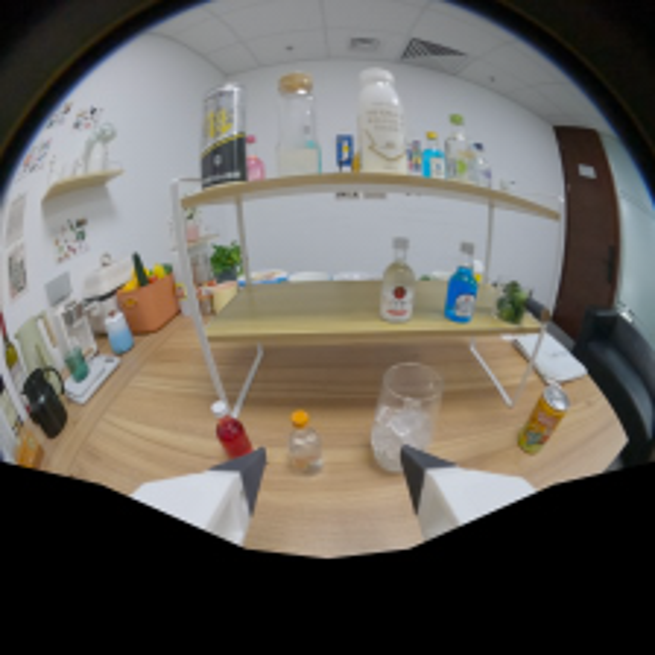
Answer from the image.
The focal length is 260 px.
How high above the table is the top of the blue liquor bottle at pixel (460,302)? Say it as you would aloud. twenty-five centimetres
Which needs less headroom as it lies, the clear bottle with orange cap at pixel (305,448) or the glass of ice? the clear bottle with orange cap
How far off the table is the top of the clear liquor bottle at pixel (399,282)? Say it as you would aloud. twenty-four centimetres
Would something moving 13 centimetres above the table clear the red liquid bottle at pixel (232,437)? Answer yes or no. yes
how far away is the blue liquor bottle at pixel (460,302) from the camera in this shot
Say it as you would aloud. twenty-eight centimetres
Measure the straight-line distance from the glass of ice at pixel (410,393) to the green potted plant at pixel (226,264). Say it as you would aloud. one hundred thirty-six centimetres
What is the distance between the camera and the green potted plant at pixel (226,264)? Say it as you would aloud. one hundred thirty-seven centimetres
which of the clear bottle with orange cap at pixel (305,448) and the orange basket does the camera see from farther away the orange basket
